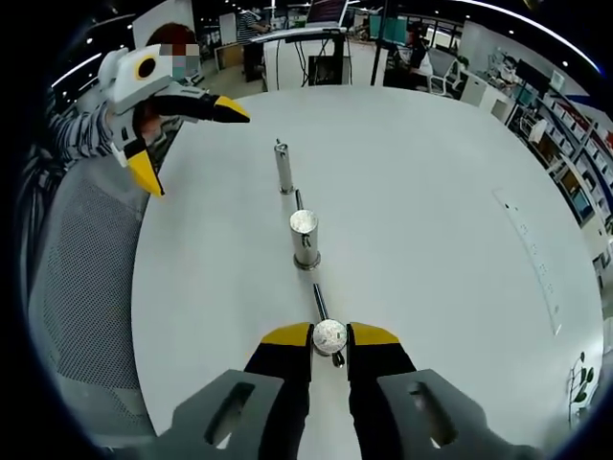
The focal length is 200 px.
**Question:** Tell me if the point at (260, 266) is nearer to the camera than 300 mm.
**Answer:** yes

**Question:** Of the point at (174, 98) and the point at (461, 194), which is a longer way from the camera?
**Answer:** the point at (461, 194)

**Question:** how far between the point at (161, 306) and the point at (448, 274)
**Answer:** 313 mm

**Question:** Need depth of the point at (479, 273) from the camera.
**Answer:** 184 mm

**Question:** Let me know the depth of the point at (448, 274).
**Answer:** 185 mm

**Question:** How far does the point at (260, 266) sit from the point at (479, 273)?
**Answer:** 249 mm

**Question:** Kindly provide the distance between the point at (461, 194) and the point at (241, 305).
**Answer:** 321 mm

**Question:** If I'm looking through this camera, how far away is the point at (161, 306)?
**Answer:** 160 mm

